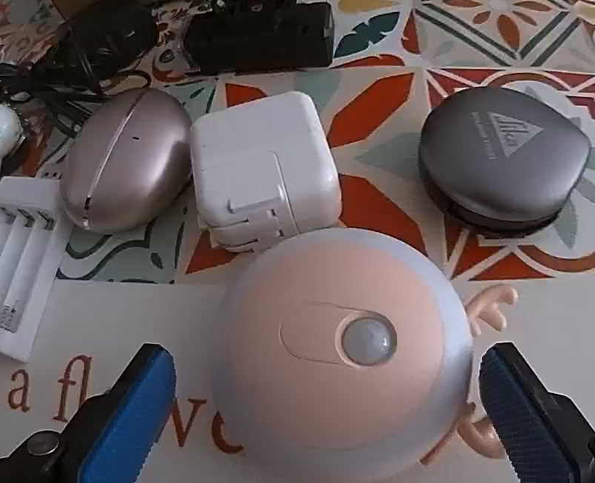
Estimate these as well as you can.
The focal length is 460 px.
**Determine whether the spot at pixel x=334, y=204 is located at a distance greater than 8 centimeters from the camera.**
yep

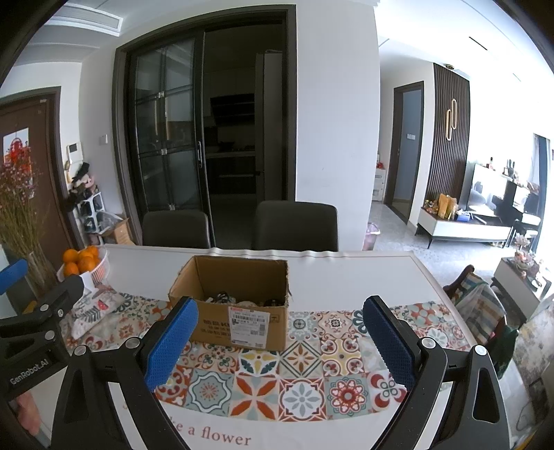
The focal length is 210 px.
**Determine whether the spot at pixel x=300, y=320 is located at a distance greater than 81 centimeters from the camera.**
nope

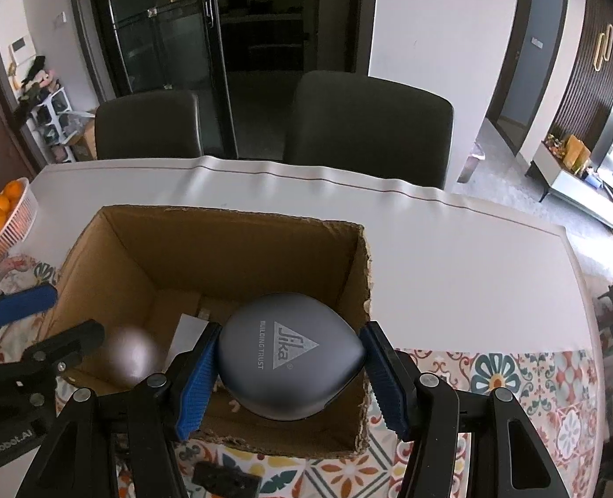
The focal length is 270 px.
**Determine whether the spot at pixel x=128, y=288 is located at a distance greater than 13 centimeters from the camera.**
yep

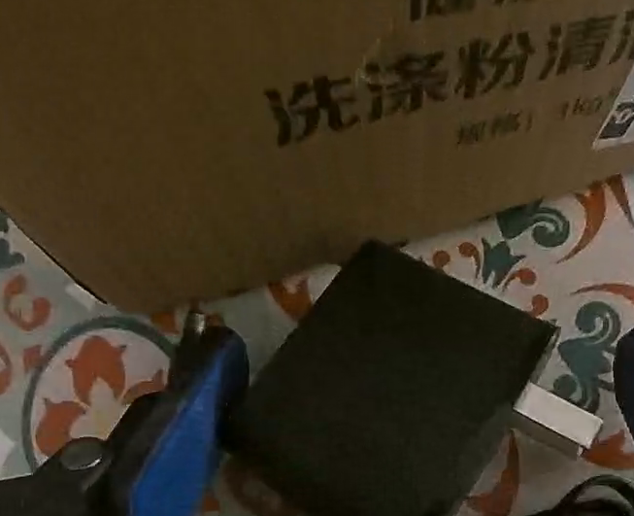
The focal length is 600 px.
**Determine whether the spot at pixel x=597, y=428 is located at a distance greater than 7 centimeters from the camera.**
yep

